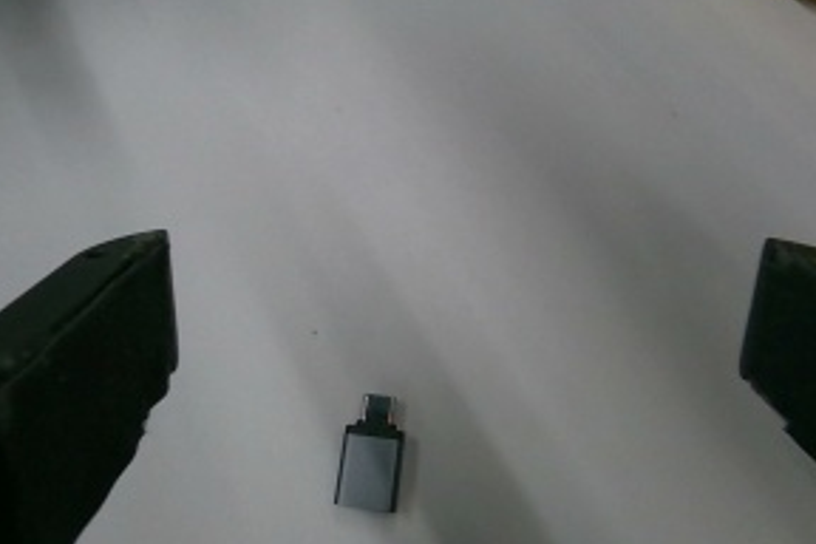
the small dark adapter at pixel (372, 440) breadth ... 14 millimetres
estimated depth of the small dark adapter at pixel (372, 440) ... 147 millimetres
